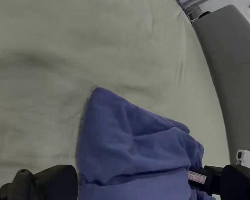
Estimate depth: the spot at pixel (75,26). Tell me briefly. Around 18.0 cm.
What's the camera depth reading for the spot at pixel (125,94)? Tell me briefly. Depth: 21.5 cm.
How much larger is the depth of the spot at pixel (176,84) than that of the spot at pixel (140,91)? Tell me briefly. Just about 12.8 cm.
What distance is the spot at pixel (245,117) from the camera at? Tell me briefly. Close to 69.0 cm.
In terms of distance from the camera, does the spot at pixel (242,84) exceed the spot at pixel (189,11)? no
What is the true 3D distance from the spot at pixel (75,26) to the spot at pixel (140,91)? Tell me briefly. Around 14.4 cm, point to point.
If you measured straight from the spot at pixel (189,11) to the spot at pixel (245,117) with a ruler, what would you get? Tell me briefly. approx 680.0 cm
